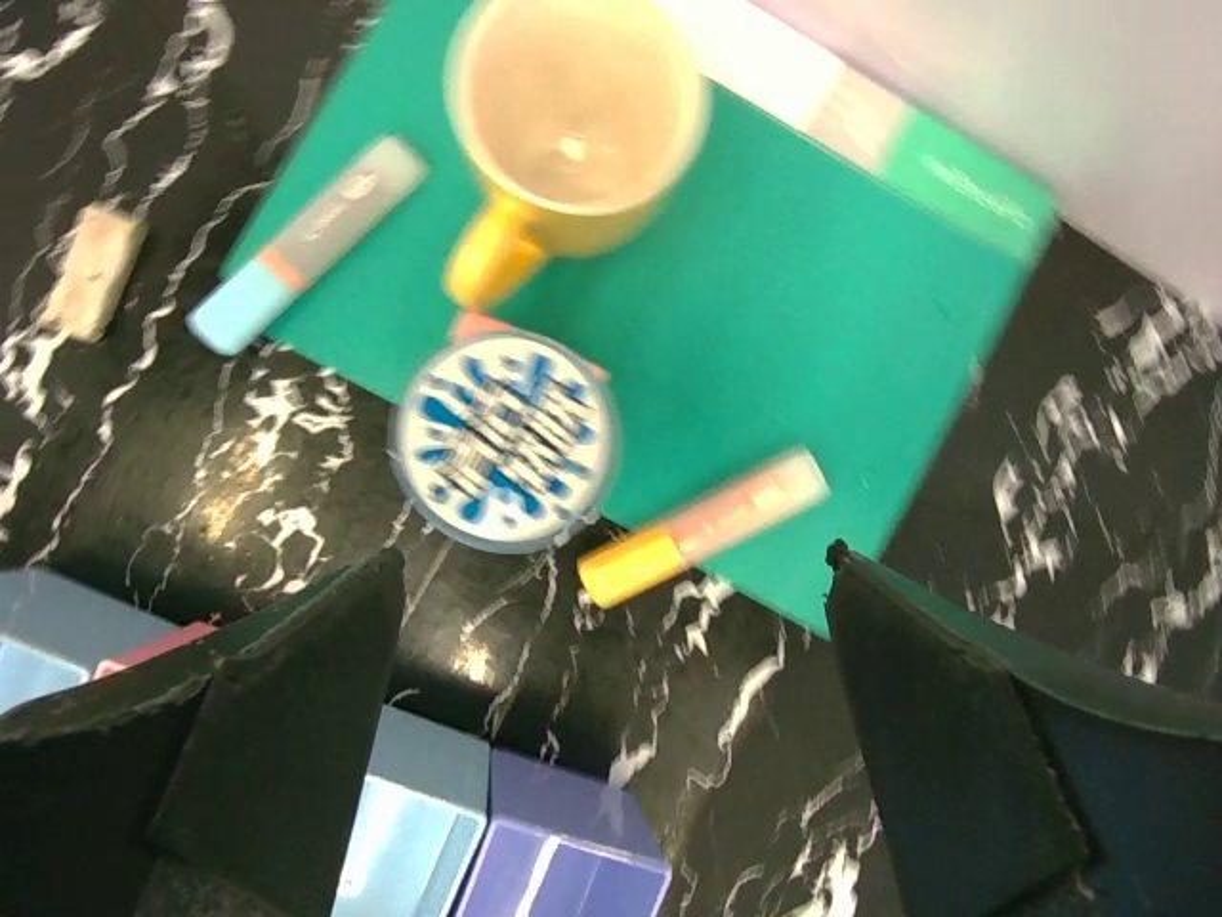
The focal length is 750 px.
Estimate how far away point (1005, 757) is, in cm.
8.1
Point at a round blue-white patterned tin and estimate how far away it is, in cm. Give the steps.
Location: (506, 425)
Opposite edges: (456, 539), (555, 342)
Span in the image = √((555 - 456)² + (539 - 342)²) = 220 px
Physical span ≈ 6.3 cm
Depth = focal length × physical span / span in the image = 750 × 6.3 / 220 = 21.5 cm
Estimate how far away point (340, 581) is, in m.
0.122
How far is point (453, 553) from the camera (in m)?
0.344
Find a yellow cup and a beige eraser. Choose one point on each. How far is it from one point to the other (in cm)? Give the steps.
Yellow cup: pixel (575, 96), depth ≈ 30.1 cm
Beige eraser: pixel (107, 239), depth ≈ 31.2 cm
Offset in the image plane ≈ 20.6 cm
Depth offset = 31.2 - 30.1 = 1.1 cm
Total distance = √(offset in the image plane² + depth offset²) = √(20.6² + 1.1²) = 20.6 cm
